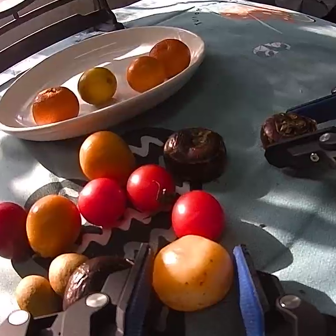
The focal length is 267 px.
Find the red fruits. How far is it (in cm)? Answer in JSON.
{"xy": [197, 214], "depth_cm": 13.7}
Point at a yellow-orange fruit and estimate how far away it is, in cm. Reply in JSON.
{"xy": [193, 272], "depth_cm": 10.4}
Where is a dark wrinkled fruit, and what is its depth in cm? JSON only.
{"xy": [89, 277], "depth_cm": 10.7}
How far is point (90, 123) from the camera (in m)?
0.192
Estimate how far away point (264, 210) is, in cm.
15.9
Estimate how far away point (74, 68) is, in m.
0.331
